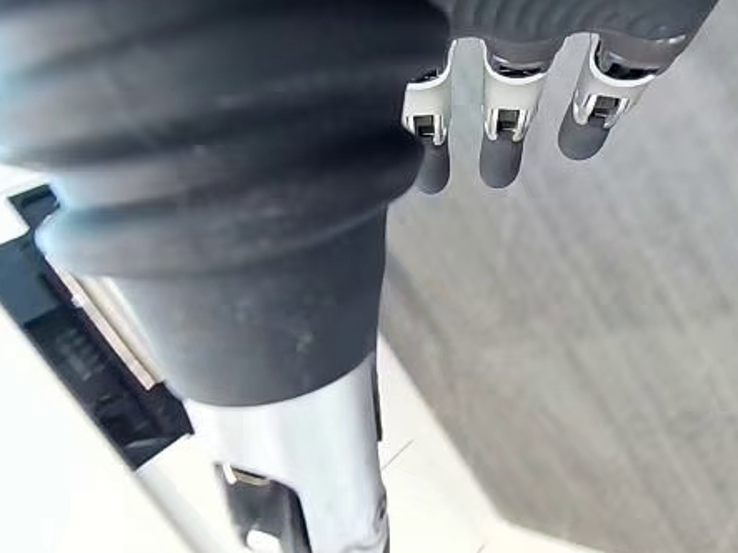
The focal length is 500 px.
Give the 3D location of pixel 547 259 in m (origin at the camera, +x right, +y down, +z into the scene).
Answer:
(0.291, -0.028, 0.817)

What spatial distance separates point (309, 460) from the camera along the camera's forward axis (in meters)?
0.067

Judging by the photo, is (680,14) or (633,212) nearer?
(680,14)

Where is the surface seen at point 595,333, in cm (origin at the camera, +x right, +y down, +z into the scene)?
(37.9, 9.7, 83.2)

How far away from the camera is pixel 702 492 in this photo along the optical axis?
862 millimetres

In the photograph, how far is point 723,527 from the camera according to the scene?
2.861ft

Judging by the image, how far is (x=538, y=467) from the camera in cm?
117.3

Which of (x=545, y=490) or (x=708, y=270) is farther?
(x=545, y=490)

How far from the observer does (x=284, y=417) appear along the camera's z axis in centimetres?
6.4

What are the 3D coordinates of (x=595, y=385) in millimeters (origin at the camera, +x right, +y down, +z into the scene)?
(410, 198, 896)

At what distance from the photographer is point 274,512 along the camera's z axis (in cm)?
7.0

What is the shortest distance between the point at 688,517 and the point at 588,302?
49.3 cm

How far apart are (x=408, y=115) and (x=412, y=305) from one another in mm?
1007

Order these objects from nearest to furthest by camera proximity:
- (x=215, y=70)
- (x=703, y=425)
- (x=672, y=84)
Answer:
(x=215, y=70) < (x=672, y=84) < (x=703, y=425)

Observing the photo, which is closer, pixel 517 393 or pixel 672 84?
pixel 672 84

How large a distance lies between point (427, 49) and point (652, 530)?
1244 millimetres

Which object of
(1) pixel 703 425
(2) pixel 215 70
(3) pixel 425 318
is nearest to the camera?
(2) pixel 215 70

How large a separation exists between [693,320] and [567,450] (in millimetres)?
477

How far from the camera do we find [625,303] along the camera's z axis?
29.98 inches

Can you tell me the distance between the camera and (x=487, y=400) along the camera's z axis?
115.8cm

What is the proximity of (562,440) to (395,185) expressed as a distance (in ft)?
3.698

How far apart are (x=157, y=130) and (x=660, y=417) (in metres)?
0.974

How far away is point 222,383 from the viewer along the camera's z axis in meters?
0.061
